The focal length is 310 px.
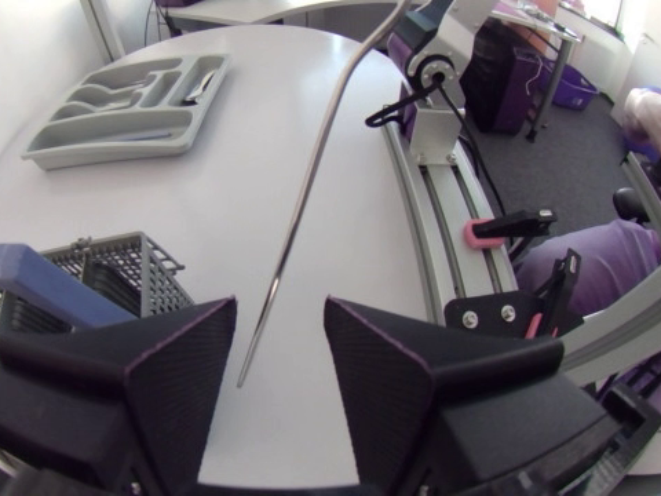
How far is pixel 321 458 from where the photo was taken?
214mm

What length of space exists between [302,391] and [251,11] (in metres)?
1.023

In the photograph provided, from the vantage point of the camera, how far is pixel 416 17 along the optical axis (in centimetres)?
23.7

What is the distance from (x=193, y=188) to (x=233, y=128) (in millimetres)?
120

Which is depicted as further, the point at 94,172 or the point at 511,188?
the point at 511,188

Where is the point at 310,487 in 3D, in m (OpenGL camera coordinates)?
(-0.007, -0.195, -0.200)

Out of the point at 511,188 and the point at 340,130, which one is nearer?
the point at 340,130

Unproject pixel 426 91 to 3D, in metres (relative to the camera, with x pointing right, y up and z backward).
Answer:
(0.097, 0.147, -0.265)

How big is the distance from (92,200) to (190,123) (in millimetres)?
187

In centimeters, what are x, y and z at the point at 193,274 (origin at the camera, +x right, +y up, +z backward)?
(-13.7, -2.9, -29.3)

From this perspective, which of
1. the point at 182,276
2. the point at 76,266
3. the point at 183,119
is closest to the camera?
the point at 76,266

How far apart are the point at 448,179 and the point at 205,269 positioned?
0.893 ft

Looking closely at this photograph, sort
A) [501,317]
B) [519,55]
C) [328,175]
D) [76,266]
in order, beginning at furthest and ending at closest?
[519,55] > [328,175] > [501,317] > [76,266]

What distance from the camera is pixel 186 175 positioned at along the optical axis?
1.193ft

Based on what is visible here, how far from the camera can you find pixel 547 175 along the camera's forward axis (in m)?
1.445

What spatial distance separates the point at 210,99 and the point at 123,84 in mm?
306

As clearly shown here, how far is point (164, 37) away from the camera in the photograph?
110.6cm

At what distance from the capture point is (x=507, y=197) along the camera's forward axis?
1.351 metres

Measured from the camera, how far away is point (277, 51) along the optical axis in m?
0.557

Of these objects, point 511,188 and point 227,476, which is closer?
point 227,476

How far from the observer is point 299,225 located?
32.8 cm

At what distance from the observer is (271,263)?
304 millimetres

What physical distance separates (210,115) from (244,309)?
326 millimetres
